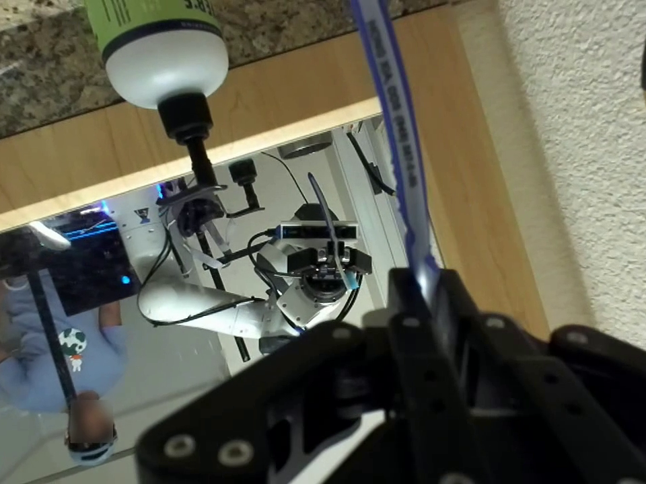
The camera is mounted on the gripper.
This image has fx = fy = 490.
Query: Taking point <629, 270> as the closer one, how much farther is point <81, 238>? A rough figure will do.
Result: 129cm.
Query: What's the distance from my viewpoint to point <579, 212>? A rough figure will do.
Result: 38cm.
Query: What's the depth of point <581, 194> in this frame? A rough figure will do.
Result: 37cm.
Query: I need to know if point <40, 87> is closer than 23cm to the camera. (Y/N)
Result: N.
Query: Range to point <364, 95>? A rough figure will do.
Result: 39cm.
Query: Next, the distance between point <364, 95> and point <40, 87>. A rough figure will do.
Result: 26cm.
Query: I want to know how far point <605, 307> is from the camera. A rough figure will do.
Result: 38cm.
